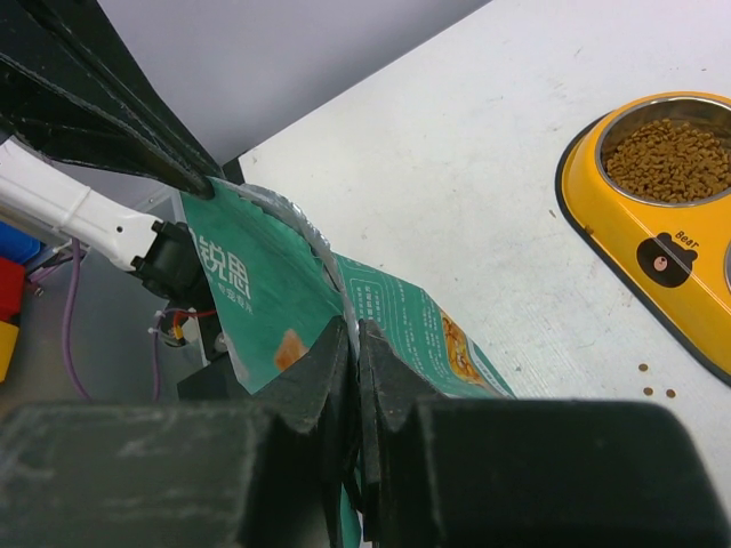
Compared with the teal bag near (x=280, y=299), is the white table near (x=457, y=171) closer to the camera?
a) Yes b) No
b
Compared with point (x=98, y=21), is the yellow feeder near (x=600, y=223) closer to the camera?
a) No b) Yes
a
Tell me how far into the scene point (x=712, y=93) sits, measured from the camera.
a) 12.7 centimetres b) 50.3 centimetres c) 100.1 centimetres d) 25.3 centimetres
b
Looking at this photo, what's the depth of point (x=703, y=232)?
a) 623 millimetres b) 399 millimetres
b
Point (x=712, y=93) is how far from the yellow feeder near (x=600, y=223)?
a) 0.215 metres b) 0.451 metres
a
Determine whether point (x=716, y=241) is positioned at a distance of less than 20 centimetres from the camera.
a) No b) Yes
a
